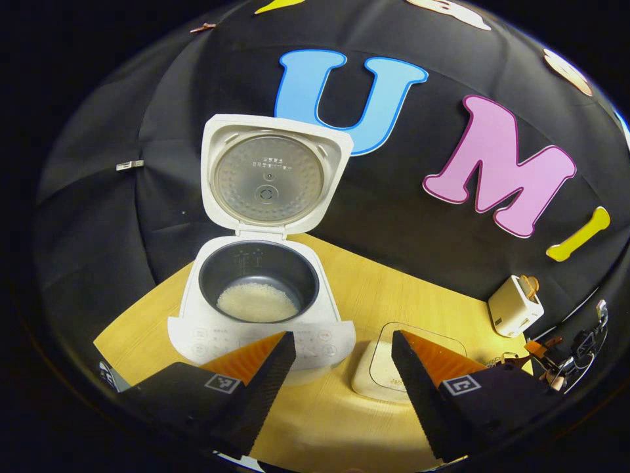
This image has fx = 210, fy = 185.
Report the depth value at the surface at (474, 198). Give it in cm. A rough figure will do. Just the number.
39
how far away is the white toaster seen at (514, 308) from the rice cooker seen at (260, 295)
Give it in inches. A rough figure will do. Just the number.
30
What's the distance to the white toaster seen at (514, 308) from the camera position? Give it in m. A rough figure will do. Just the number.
0.41
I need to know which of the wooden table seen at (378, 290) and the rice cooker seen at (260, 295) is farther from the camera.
wooden table
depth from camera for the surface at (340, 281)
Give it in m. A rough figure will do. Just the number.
0.59
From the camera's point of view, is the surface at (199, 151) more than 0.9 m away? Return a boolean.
False
